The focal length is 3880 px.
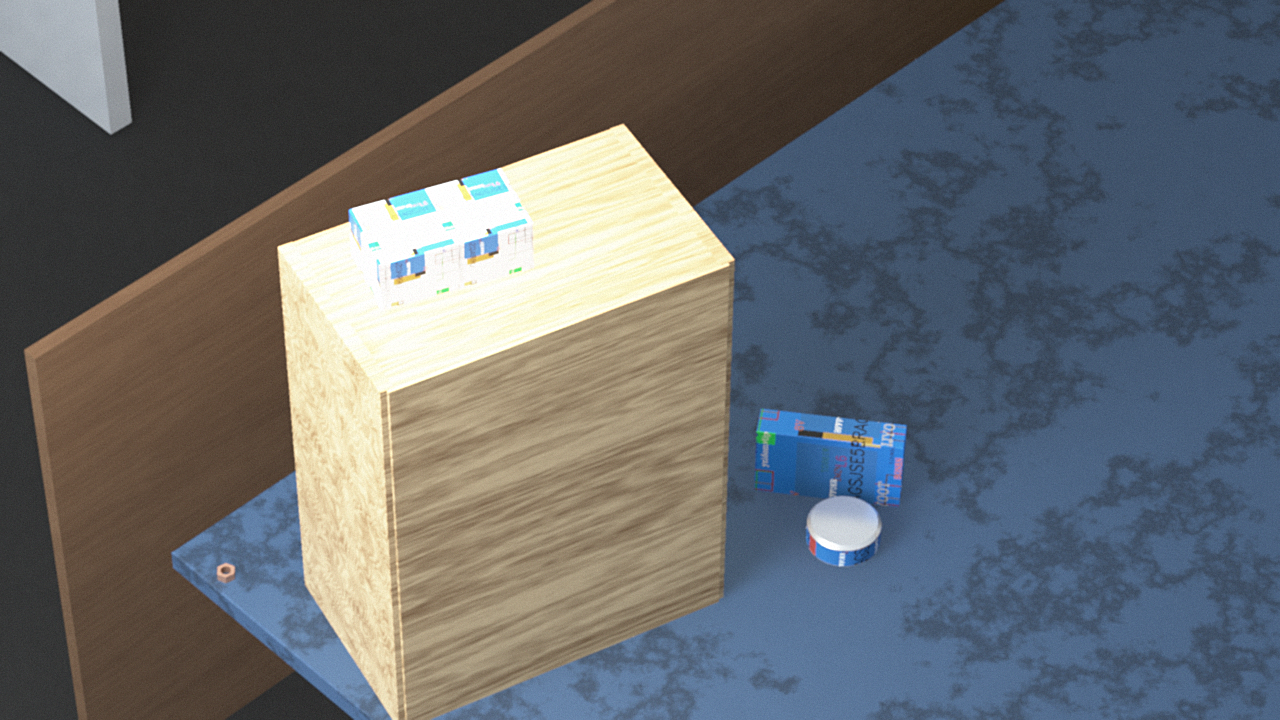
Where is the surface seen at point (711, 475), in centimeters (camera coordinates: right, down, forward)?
(7.8, 12.6, 423.3)

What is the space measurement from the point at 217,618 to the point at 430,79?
51.88 inches

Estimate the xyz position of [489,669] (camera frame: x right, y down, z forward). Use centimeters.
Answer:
(-16.5, 34.0, 425.9)

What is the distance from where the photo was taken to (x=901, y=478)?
4468 millimetres

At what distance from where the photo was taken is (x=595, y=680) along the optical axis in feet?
14.13

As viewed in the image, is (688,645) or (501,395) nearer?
(501,395)

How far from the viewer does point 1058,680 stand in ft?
14.14

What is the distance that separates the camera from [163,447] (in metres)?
4.69

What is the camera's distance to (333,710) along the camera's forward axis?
16.768ft

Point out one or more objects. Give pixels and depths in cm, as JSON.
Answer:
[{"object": "nut", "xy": [226, 576], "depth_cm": 439.8}, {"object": "can", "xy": [843, 531], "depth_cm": 442.0}]

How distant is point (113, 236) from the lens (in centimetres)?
575.7

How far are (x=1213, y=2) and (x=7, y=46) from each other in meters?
1.95

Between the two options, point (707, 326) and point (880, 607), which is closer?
point (707, 326)

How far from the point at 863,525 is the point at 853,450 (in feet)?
0.28

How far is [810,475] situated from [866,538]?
11.4 cm

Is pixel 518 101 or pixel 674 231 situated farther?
pixel 518 101

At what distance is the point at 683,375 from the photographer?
161.37 inches

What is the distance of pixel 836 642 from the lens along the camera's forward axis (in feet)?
14.26
